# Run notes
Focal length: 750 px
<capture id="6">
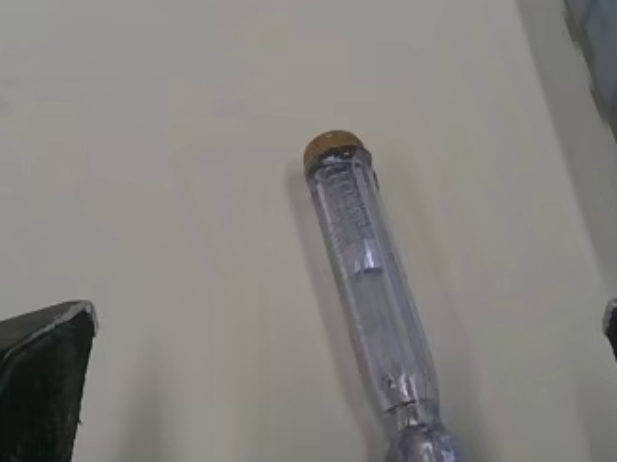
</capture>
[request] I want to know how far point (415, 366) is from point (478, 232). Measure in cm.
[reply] About 3.2 cm.
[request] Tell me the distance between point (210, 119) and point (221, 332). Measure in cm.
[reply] About 4.9 cm.
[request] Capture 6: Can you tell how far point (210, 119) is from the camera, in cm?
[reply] About 15.7 cm.
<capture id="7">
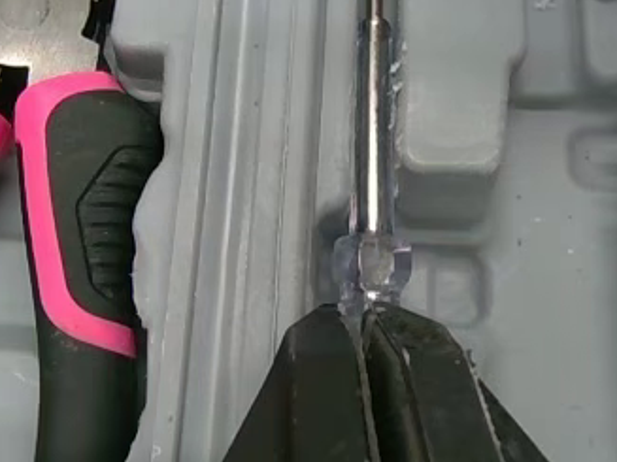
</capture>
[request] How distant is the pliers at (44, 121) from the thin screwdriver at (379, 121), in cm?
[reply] About 5.0 cm.
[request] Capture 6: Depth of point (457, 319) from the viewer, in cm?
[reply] About 13.7 cm.
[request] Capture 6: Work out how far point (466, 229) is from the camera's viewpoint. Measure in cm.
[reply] About 14.8 cm.
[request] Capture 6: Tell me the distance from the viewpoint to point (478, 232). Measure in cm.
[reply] About 14.7 cm.
